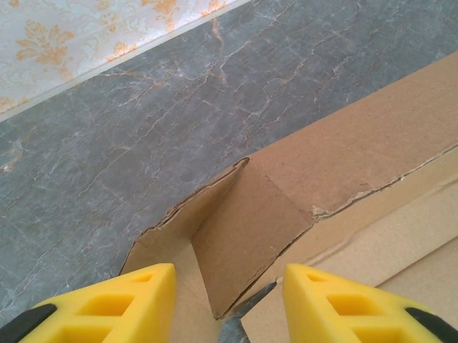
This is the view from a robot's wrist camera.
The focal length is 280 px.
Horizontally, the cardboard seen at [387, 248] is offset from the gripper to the right.
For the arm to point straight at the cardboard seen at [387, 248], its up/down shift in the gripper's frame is 10.4cm down.
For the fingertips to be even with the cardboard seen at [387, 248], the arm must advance 13.5cm.
